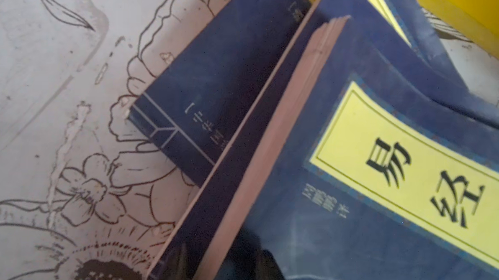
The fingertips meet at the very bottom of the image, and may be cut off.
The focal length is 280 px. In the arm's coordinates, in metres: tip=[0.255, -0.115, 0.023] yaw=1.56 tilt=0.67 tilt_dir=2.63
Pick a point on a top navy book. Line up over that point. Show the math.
Top navy book: pixel (190, 110)
Spot straight below the gripper: (217, 269)
Error right in the picture ≈ -0.007 m
Error up in the picture ≈ 0.050 m
Picture right, in the arm's axes = (cos(yaw), sin(yaw)) = (cos(1.56), sin(1.56)) = (0.011, 1.000)
Picture up, in the arm's axes = (-sin(yaw), cos(yaw)) = (-1.000, 0.011)
Move = error right × picture right + error up × picture up = -0.007 × (0.011, 1.000) + 0.050 × (-1.000, 0.011) = (-0.050, -0.006) m
Goal = tip + move = (0.255, -0.115) + (-0.050, -0.006) = (0.205, -0.121) m
Distance to move = √((-0.050)² + (-0.006)²) = 0.050 m
Already lined up (within 0.02 m)? 0.050 ≥ 0.02, so no
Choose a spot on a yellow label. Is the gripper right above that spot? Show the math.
Yellow label: pixel (494, 217)
Spot straight below the gripper: (217, 269)
Error right in the picture ≈ 0.118 m
Error up in the picture ≈ 0.009 m
Picture right, in the arm's axes = (cos(yaw), sin(yaw)) = (cos(1.56), sin(1.56)) = (0.011, 1.000)
Picture up, in the arm's axes = (-sin(yaw), cos(yaw)) = (-1.000, 0.011)
Move = error right × picture right + error up × picture up = 0.118 × (0.011, 1.000) + 0.009 × (-1.000, 0.011) = (-0.008, 0.118) m
Goal = tip + move = (0.255, -0.115) + (-0.008, 0.118) = (0.247, 0.003) m
Distance to move = √((-0.008)² + 0.118²) = 0.118 m
Lined up (within 0.02 m)? 0.118 ≥ 0.02, so no
